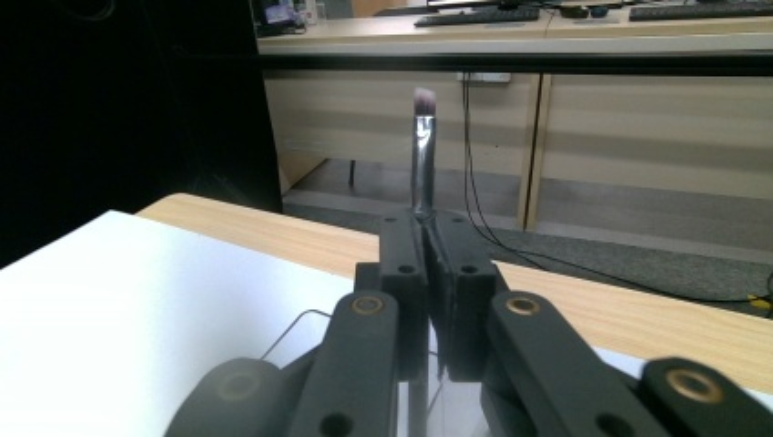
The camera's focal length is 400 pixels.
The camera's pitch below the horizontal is 32°.
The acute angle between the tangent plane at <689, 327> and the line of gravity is 90°.
